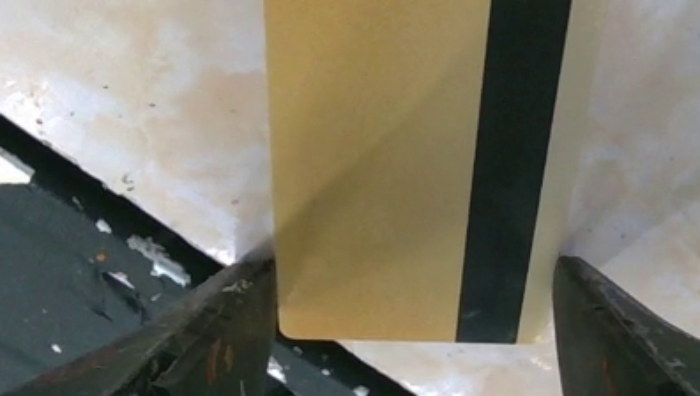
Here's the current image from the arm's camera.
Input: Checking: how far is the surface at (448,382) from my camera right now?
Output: 166mm
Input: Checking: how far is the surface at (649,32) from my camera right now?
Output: 118mm
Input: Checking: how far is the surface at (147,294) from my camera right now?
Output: 153mm
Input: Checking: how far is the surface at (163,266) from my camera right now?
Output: 149mm
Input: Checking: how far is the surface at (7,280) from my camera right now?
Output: 152mm
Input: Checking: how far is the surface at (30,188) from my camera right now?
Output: 140mm
